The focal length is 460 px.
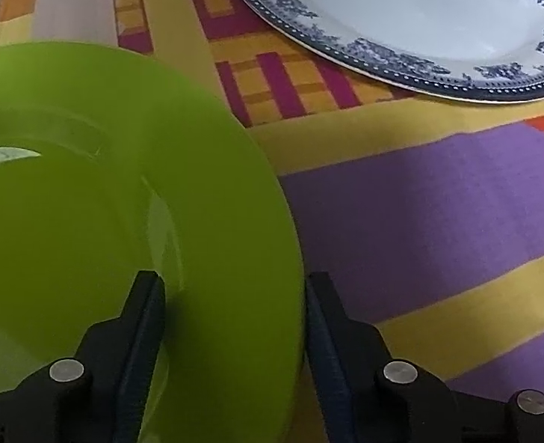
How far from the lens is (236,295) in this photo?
110 mm

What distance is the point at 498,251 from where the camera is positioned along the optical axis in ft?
0.488

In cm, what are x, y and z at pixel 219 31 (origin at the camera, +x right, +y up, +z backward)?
(-2.4, 8.7, -20.0)

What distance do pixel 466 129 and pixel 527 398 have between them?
0.431 feet

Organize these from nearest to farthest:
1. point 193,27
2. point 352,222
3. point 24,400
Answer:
1. point 24,400
2. point 352,222
3. point 193,27

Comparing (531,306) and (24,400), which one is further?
(531,306)

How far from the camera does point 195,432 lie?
0.311 ft

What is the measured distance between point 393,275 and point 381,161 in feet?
0.148

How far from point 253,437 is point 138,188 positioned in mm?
78

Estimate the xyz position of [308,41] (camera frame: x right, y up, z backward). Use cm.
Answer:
(1.6, 7.4, -18.1)

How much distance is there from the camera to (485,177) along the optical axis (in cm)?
16.4

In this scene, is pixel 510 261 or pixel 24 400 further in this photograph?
pixel 510 261

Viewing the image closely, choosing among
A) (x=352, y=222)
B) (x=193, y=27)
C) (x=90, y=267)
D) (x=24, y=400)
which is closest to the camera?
(x=24, y=400)

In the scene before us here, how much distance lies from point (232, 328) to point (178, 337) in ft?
0.044

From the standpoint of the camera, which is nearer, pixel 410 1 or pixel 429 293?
pixel 429 293

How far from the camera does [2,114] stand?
0.142 metres

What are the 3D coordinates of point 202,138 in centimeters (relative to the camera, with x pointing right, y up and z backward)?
(-2.0, 2.4, -13.3)

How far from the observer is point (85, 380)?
0.237ft

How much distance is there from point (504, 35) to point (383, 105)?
0.095 metres

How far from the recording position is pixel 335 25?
0.633ft

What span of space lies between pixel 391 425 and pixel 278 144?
0.117 meters

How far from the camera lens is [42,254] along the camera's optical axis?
5.11 inches

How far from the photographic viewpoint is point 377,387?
0.253ft
